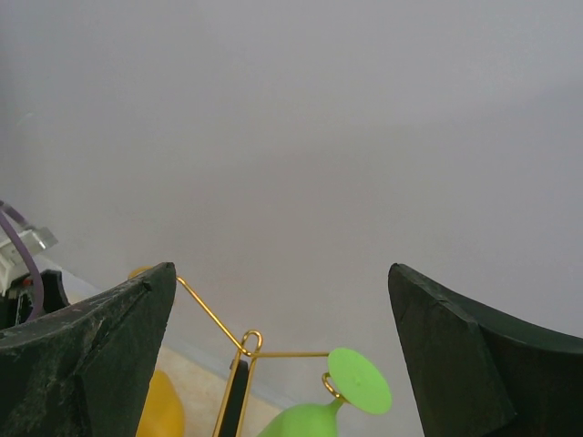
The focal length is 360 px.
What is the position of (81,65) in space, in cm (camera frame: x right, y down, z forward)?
(-30.0, -22.4, 50.5)

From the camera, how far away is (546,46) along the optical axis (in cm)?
38.6

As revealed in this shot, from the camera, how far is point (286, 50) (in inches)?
17.48

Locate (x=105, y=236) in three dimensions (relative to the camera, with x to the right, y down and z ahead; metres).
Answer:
(-0.316, 0.025, 0.602)

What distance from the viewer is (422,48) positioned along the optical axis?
41.2cm

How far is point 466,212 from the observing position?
0.47 metres

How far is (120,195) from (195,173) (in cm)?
13.8

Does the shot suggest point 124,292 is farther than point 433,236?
No

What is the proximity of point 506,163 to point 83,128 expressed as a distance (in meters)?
0.60

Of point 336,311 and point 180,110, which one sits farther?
point 336,311

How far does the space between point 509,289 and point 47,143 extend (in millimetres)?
730

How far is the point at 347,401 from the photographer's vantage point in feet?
1.10

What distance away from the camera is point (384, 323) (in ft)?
1.83

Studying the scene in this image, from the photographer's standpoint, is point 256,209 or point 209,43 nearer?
point 209,43

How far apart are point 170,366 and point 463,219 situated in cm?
51.0

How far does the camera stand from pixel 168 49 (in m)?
0.47

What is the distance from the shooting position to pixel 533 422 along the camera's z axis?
2.62 inches

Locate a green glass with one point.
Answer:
(360, 380)
